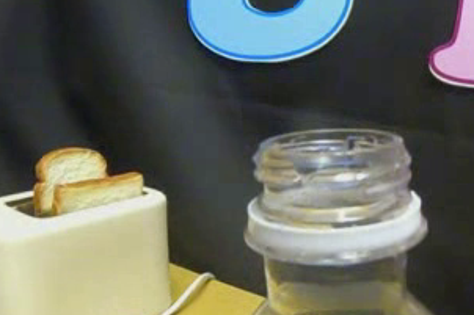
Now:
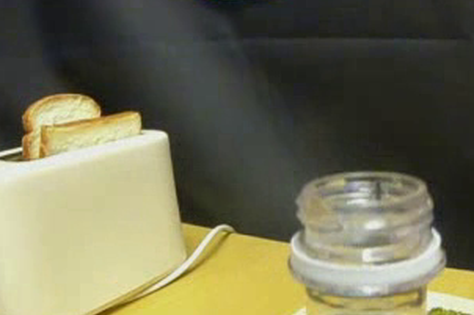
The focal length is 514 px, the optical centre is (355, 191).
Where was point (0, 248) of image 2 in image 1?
[11, 288]
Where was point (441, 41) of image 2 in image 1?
[426, 133]
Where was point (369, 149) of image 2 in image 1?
hidden
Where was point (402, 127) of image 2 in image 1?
hidden
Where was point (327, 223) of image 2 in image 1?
moved
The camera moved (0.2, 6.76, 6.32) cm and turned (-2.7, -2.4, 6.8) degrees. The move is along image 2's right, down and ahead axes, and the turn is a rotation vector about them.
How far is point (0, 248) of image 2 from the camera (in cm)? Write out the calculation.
Same point in image 1: (11, 288)
Lens distortion: too large to triangulate
Depth by eye: about 32.4 cm
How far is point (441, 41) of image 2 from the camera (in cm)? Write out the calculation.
Same point in image 1: (426, 133)
Lens distortion: too large to triangulate
Depth by eye: about 52.9 cm
